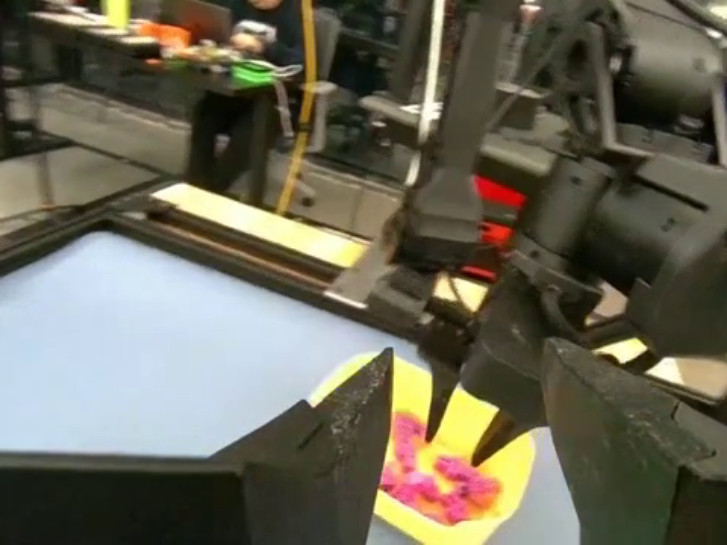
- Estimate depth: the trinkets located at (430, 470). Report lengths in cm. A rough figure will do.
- 38 cm.
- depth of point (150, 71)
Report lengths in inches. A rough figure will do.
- 73 in.
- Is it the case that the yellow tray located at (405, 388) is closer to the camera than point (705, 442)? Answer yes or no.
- No.
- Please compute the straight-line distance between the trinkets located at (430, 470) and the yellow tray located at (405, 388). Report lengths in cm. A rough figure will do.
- 7 cm.
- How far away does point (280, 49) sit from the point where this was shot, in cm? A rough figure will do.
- 226 cm.
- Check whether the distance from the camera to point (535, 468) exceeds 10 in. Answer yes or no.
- Yes.
